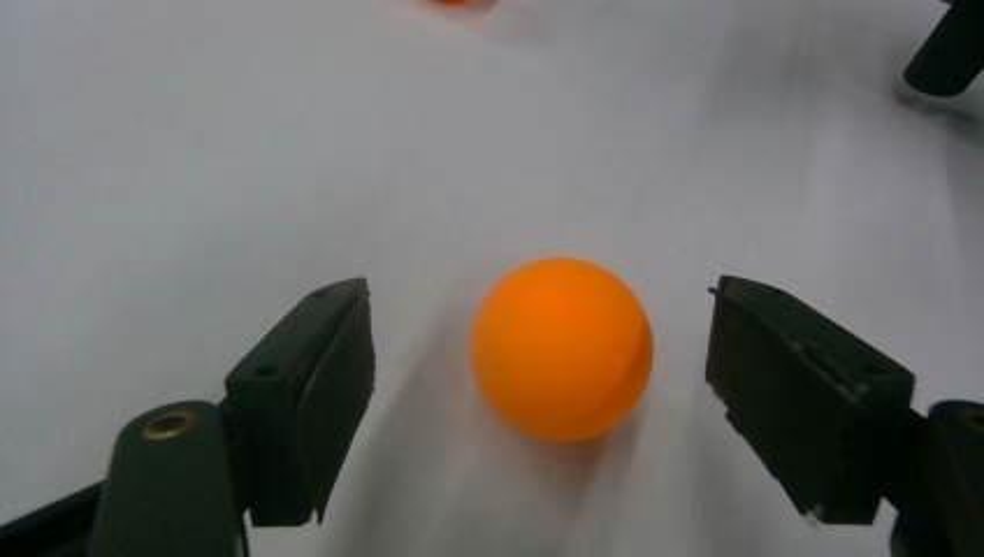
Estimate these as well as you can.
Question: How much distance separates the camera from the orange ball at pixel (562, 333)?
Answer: 9.8 centimetres.

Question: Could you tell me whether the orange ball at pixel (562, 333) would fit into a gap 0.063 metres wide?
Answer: Yep.

